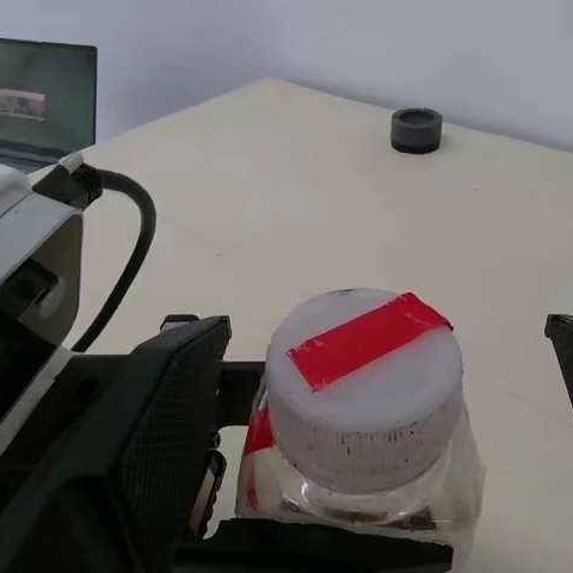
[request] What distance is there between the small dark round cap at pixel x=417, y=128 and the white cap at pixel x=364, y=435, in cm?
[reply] 53.1 centimetres
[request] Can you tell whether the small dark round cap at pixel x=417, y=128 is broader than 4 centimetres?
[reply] Yes
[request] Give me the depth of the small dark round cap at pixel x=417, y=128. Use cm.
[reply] 56.0 centimetres
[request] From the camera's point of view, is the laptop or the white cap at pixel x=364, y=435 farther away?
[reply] The laptop
